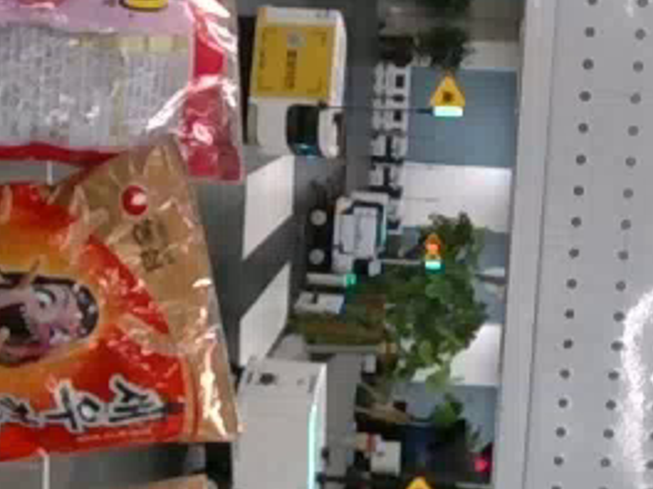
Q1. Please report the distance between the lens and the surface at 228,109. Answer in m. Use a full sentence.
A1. Measured from the camera, the surface at 228,109 is 0.49 metres away.

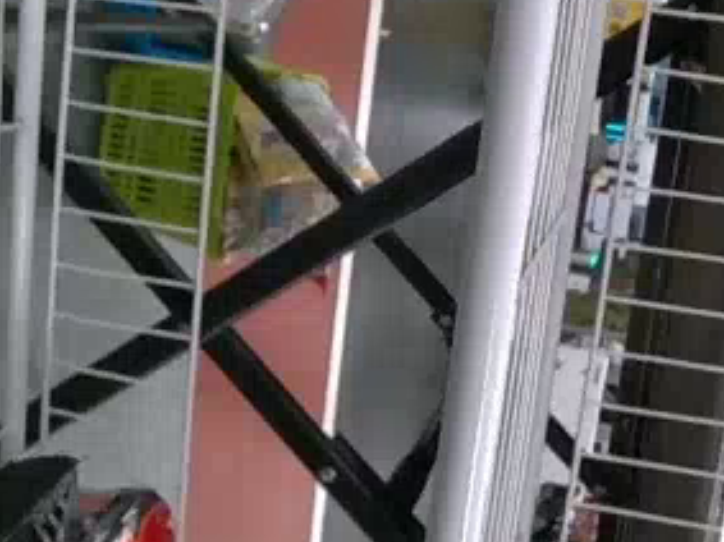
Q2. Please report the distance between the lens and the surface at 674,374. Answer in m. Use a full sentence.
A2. Measured from the camera, the surface at 674,374 is 0.47 metres away.

